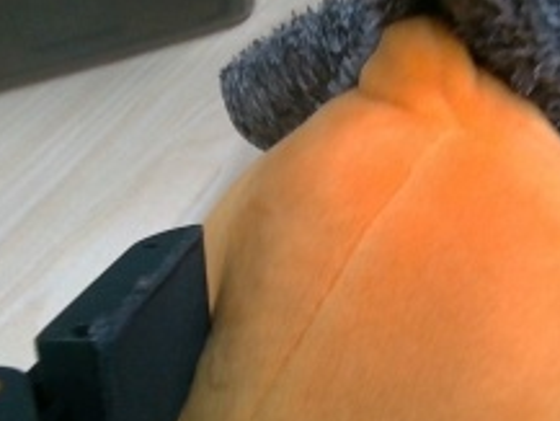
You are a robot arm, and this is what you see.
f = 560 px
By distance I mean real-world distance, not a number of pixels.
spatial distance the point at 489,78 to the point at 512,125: 1 cm
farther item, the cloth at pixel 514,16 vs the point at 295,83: the point at 295,83
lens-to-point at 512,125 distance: 10 cm
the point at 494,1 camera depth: 9 cm
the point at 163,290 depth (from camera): 8 cm
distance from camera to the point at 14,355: 21 cm
